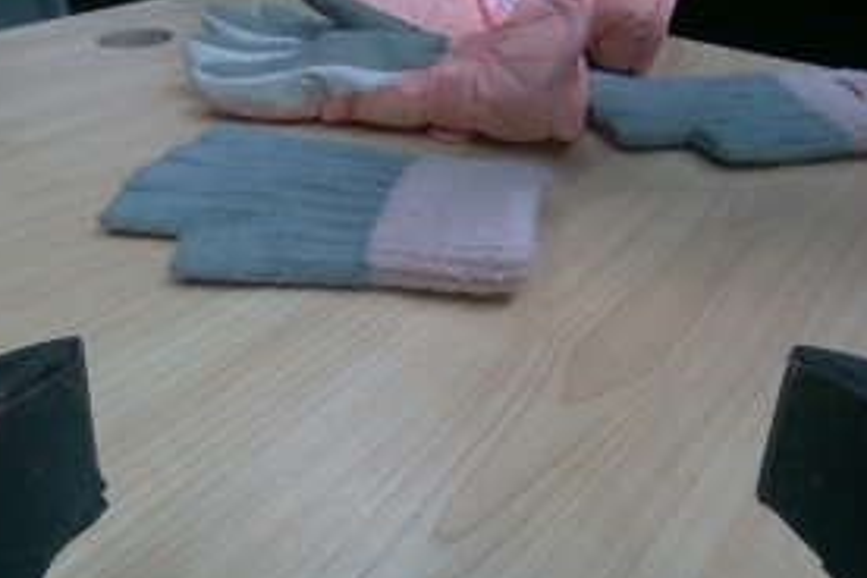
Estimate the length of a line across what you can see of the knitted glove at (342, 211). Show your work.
Physical span ≈ 15.4 cm
Edge pixels: (115, 198), (535, 223)
Span in the image = √((535 - 115)² + (223 - 198)²) = 421 px
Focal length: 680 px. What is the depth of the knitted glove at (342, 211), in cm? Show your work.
Depth = focal length · physical span / span in the image = 680 · 15.4 / 421 = 24.9 cm
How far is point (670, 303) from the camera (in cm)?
22.0
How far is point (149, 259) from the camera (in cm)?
23.9
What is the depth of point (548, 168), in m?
0.300
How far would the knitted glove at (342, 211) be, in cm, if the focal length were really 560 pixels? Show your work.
Depth = focal length · physical span / span in the image = 560 · 15.4 / 421 = 20.5 cm
